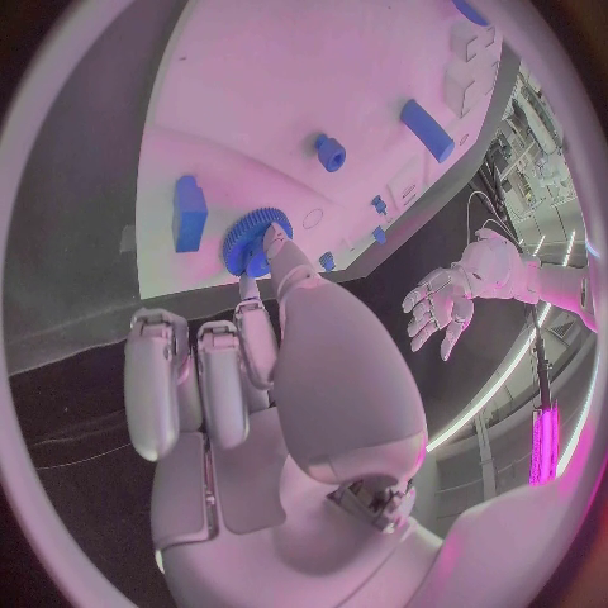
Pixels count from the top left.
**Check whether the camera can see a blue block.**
yes

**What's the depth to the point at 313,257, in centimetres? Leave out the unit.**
24.0

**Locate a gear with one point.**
253,242

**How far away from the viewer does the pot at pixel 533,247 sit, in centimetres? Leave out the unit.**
can't see any pot

